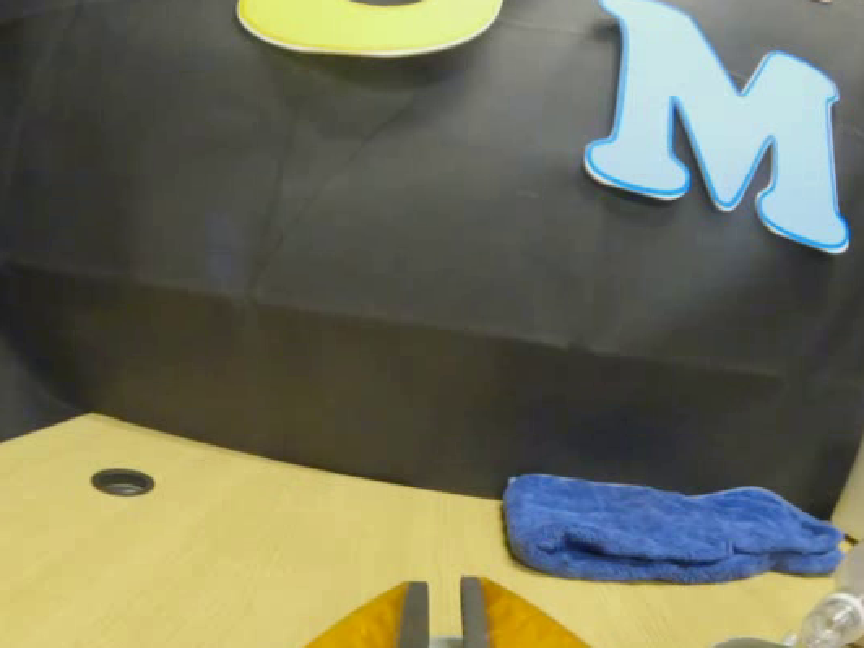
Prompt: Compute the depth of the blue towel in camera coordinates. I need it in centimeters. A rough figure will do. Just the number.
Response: 41

